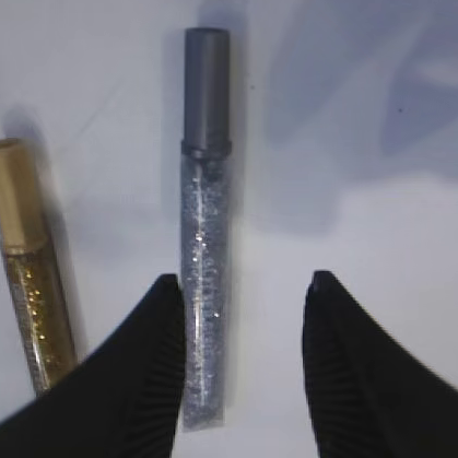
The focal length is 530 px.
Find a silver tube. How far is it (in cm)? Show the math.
Pixel: (202, 250)
Opposite edges: (180, 229), (229, 229)
Size in pixels = 229 - 180 = 49 px
Real size ~ 1.4 cm
Depth = focal length * real size / size in pixels = 530 * 1.4 / 49 = 15.1 cm
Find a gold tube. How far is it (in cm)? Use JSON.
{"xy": [28, 273], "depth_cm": 16.5}
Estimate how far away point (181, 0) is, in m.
0.142
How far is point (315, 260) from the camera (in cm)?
16.4
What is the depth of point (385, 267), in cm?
16.1
